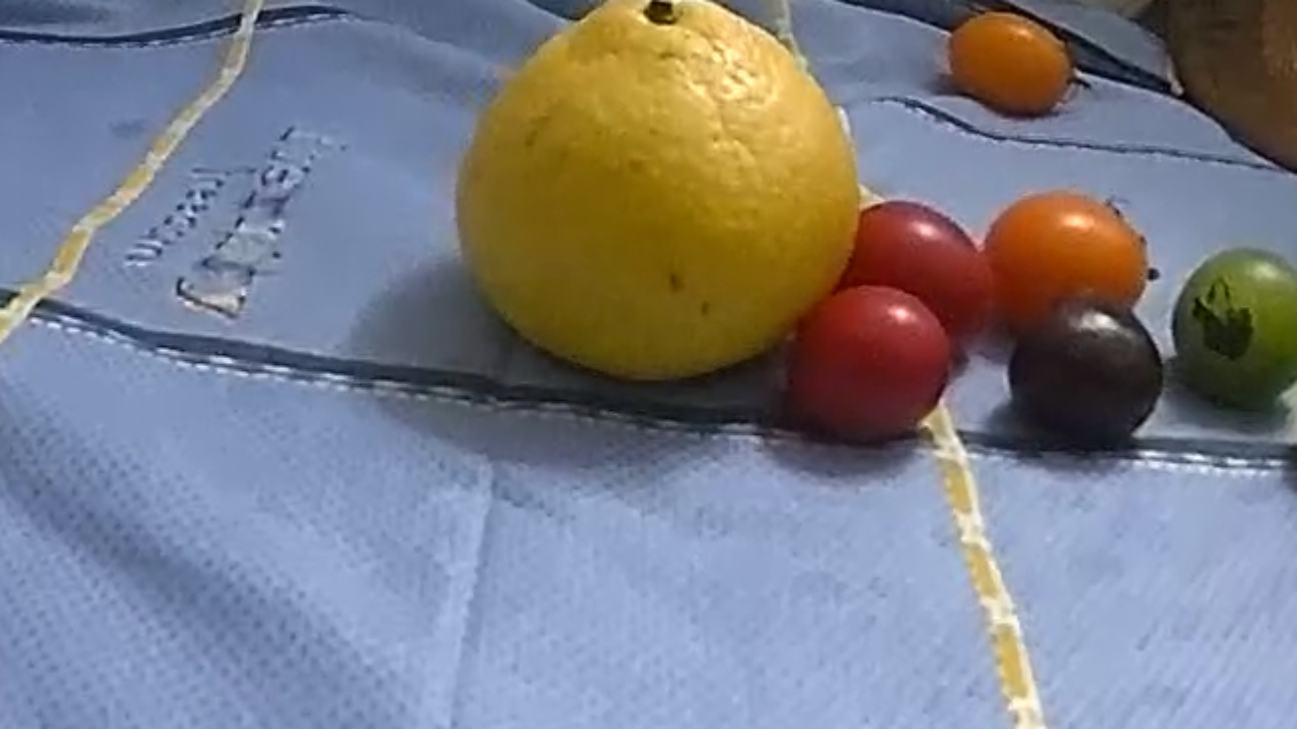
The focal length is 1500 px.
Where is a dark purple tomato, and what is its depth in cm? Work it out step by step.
Position in the image: (1088, 370)
Edges: (1086, 298), (1086, 452)
Size in the image = 452 - 298 = 154 px
True size ≈ 2.6 cm
Depth = focal length · true size / size in the image = 1500 · 2.6 / 154 = 25.3 cm
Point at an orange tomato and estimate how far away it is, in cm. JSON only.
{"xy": [1062, 256], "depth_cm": 25.8}
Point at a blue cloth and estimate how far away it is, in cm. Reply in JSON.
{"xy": [148, 556], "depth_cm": 19.5}
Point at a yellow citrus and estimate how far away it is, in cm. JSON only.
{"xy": [658, 196], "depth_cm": 21.6}
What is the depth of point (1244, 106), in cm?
43.1
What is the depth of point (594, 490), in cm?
21.7
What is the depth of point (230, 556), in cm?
19.5
